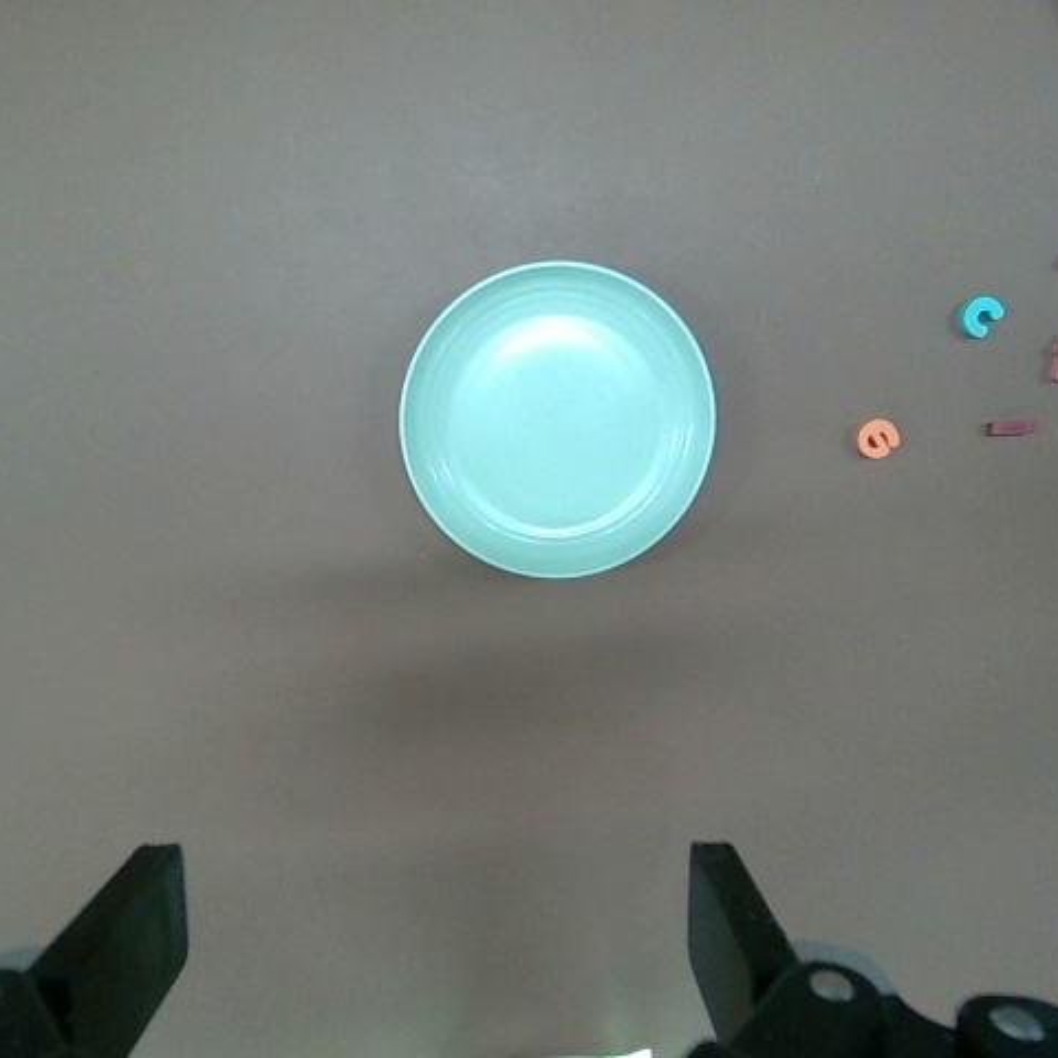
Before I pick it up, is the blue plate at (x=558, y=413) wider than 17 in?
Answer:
no
